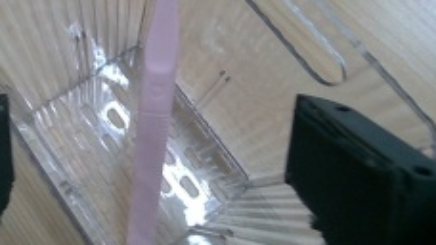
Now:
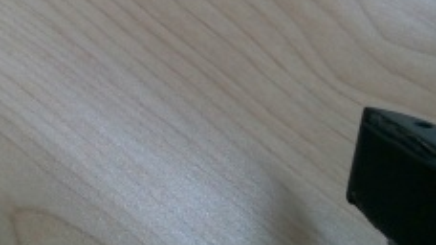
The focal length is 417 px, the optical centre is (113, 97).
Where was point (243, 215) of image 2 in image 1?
out of view
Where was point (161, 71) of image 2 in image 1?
out of view
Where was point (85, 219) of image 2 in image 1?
out of view
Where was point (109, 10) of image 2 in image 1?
out of view
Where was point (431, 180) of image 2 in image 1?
on the gripper
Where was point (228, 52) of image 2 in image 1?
out of view
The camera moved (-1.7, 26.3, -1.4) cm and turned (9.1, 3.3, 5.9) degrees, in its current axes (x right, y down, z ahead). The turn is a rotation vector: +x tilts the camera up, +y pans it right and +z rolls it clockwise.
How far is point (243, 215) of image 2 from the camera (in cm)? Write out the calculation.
Match in image 1: out of view, so can't triangulate
Depth ≈ 11.0 cm
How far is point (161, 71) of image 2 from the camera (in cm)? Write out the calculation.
Match in image 1: out of view, so can't triangulate
Depth ≈ 12.8 cm
